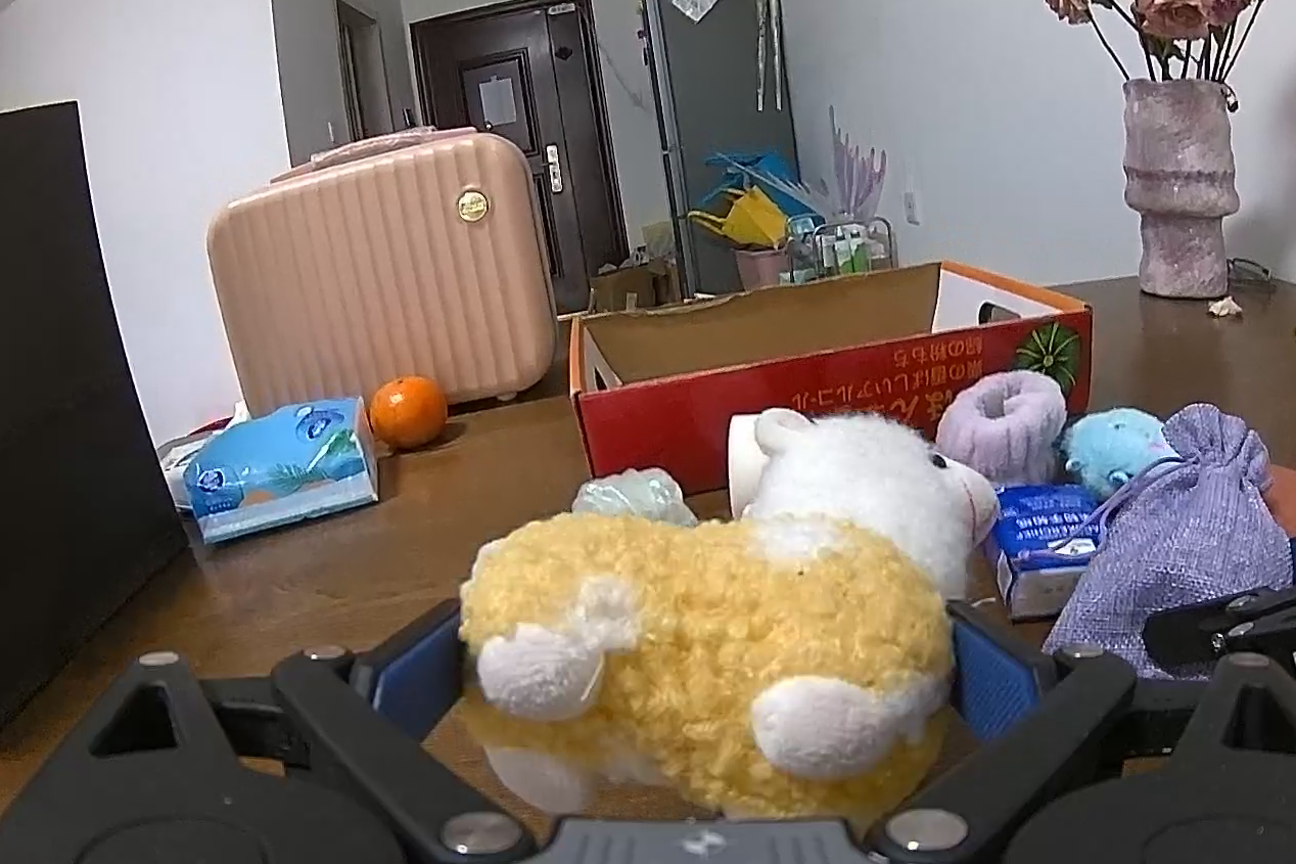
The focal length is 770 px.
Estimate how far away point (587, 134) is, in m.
4.55
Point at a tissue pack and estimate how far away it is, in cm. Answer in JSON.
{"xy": [306, 461], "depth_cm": 45.0}
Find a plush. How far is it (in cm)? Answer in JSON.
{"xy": [760, 665], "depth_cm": 11.5}
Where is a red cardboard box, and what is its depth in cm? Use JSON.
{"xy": [919, 364], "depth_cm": 42.4}
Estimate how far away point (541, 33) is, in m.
4.29
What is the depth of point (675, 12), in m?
2.82
